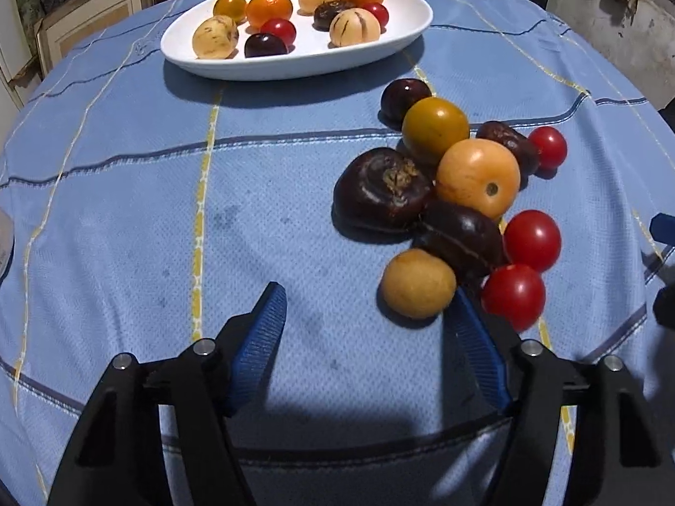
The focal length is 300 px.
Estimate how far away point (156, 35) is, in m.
0.275
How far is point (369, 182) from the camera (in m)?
0.132
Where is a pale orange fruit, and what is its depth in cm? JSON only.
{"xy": [479, 177], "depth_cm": 12.8}
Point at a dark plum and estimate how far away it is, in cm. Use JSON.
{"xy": [404, 96], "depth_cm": 16.7}
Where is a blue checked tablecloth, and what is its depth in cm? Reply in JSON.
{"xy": [127, 194], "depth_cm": 14.3}
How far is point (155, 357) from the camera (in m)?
0.100
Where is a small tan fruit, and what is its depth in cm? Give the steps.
Pixel: (417, 283)
Edges: (385, 269), (449, 302)
Size in pixels = sqrt((449 - 385)^2 + (302 - 269)^2) = 72 px
Actual size ≈ 2.8 cm
Distance from the camera = focal length * actual size / size in pixels = 300 * 2.8 / 72 = 11.7 cm
